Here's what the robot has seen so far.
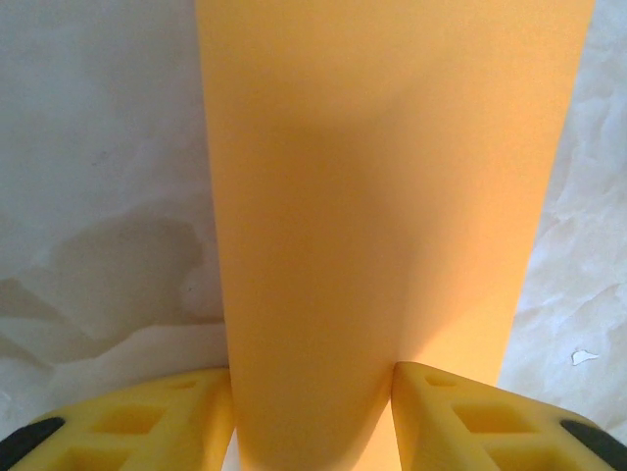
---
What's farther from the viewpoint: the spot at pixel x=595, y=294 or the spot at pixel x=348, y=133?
the spot at pixel x=595, y=294

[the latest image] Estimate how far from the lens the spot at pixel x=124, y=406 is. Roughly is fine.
71 millimetres

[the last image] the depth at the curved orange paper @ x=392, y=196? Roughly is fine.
81 millimetres

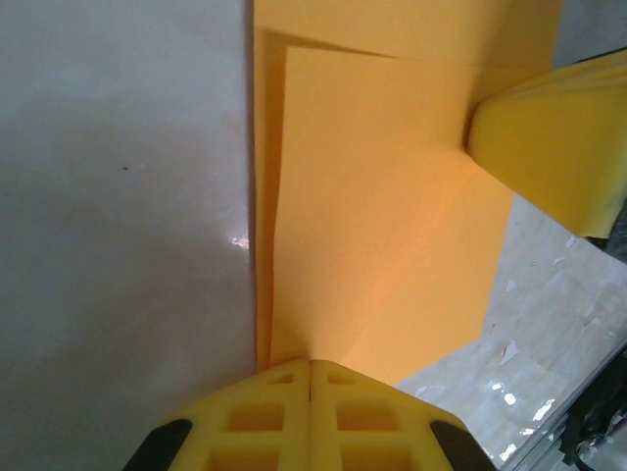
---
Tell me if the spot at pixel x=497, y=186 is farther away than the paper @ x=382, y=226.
yes

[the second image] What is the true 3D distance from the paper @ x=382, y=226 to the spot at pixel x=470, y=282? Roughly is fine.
54 millimetres

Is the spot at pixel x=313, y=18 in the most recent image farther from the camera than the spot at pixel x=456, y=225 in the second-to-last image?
no

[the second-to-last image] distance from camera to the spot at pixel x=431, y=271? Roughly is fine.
94 millimetres

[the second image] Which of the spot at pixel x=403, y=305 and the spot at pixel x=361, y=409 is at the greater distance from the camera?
the spot at pixel x=403, y=305

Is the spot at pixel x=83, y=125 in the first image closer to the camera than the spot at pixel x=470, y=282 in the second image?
yes

